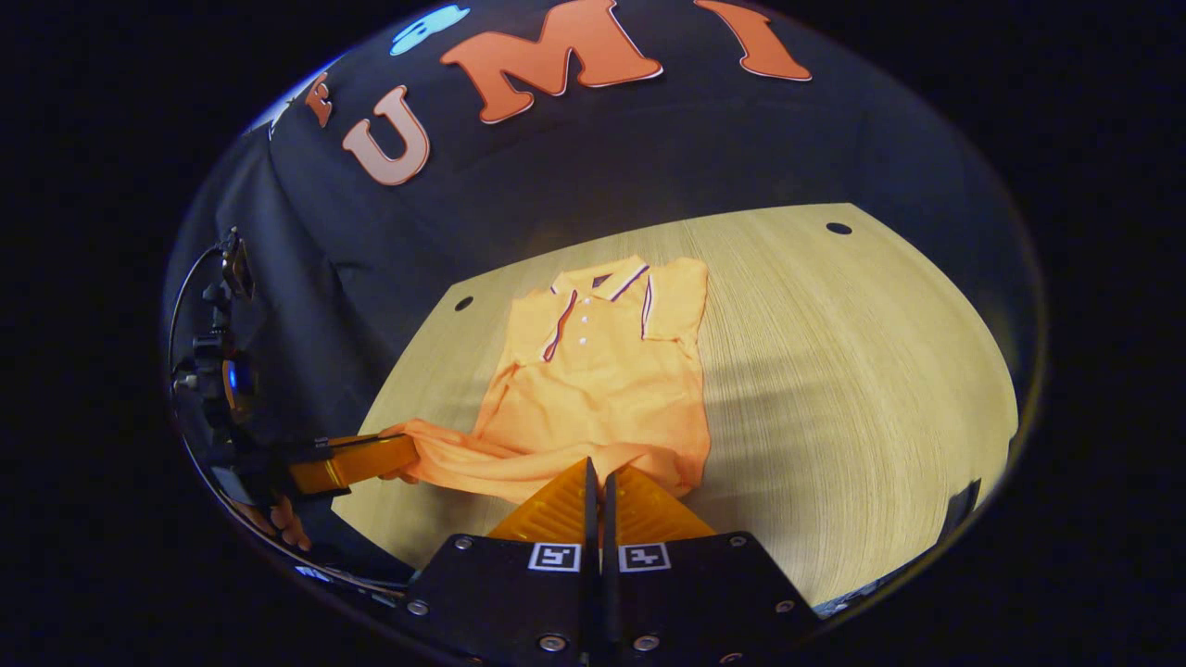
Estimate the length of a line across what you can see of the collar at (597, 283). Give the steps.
Physical size: about 15.1 cm
Opposite edges: (557, 293), (643, 273)
Size in the image = sqrt((643 - 557)^2 + (293 - 273)^2) = 88 px
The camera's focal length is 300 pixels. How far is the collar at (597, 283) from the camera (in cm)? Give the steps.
Depth = focal length * physical size / size in the image = 300 * 15.1 / 88 = 51.5 cm
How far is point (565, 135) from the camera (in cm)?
43.0
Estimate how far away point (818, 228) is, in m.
0.403
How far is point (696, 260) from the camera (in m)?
0.422
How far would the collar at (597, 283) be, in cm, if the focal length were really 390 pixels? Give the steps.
Depth = focal length * physical size / size in the image = 390 * 15.1 / 88 = 66.9 cm
